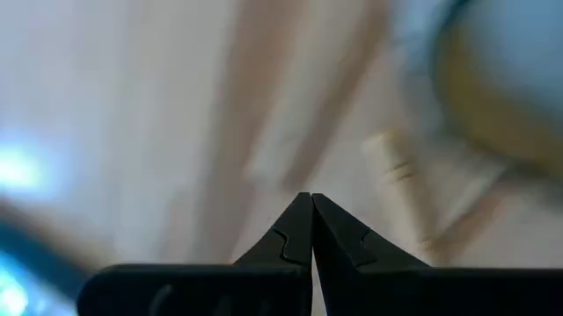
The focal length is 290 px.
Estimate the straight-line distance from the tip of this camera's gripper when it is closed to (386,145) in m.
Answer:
0.07

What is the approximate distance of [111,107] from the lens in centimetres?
22.7

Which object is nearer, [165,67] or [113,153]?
[165,67]

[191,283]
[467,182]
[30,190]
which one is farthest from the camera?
[30,190]

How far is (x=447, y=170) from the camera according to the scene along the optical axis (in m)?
0.16

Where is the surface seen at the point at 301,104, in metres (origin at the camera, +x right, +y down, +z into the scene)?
(0.011, -0.034, 0.174)

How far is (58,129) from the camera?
0.26 metres

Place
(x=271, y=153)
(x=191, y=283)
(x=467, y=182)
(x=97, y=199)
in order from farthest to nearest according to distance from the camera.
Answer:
1. (x=97, y=199)
2. (x=271, y=153)
3. (x=467, y=182)
4. (x=191, y=283)

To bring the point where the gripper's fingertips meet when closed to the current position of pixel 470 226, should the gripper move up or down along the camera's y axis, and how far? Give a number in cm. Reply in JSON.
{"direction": "down", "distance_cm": 2.0}

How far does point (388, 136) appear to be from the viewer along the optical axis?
0.512 ft

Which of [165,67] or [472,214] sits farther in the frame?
[165,67]

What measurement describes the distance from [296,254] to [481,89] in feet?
0.44

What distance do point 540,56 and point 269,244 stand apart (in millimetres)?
150

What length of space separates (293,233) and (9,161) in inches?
14.99

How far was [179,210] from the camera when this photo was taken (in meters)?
0.24

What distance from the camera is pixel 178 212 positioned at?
9.71 inches

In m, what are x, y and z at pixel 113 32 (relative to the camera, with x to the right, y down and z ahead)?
(-0.120, -0.090, 0.199)

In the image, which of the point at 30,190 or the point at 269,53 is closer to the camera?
the point at 269,53

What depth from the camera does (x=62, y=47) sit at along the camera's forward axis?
0.22 m

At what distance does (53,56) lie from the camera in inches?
8.93

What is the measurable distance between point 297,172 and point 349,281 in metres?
0.13

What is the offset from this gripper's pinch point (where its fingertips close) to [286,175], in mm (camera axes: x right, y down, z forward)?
(-8, -8, 87)

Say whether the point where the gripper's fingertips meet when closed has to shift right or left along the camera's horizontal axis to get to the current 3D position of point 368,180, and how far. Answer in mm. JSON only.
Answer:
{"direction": "right", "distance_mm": 43}

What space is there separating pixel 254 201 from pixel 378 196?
0.09m

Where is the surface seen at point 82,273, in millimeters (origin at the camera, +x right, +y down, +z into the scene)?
(-238, 134, 334)

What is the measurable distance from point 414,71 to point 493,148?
0.191 ft

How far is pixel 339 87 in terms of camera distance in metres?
0.16
